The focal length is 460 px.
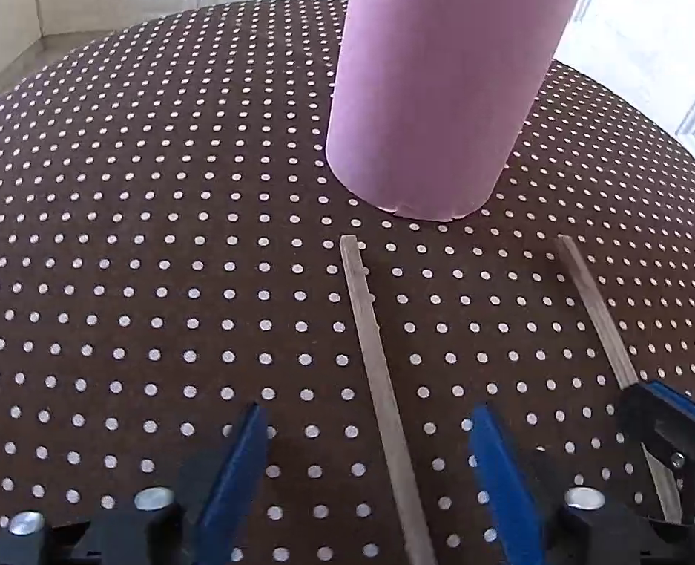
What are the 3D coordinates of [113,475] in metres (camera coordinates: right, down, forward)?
(-0.064, 0.051, 0.104)

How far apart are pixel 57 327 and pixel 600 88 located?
388 mm

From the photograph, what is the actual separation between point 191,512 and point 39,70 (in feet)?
0.932

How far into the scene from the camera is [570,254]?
0.177 meters

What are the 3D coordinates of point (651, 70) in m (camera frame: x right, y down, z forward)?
(0.373, -0.269, 0.433)

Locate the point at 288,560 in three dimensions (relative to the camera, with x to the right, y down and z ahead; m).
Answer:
(-0.016, 0.069, 0.099)

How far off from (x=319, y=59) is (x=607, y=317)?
0.209 metres

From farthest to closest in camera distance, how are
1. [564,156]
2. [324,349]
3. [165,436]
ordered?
[564,156]
[324,349]
[165,436]

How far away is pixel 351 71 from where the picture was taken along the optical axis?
0.144 m

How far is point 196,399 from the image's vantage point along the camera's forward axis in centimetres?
12.2

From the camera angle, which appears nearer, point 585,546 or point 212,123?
point 585,546

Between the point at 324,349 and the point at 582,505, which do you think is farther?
the point at 324,349

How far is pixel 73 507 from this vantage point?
9.6 centimetres

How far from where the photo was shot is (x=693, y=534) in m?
0.052

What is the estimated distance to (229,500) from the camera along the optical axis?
3.18 inches

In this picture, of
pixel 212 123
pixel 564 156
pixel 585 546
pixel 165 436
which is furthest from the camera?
pixel 564 156

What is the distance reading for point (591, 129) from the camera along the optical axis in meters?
0.257

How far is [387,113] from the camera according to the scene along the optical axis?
0.474 ft

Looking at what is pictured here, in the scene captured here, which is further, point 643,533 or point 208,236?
point 208,236

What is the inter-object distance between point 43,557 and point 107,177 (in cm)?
15.5

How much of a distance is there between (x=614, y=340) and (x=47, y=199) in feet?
0.761

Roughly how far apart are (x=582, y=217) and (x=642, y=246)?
0.037m

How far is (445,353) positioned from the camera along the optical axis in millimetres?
142
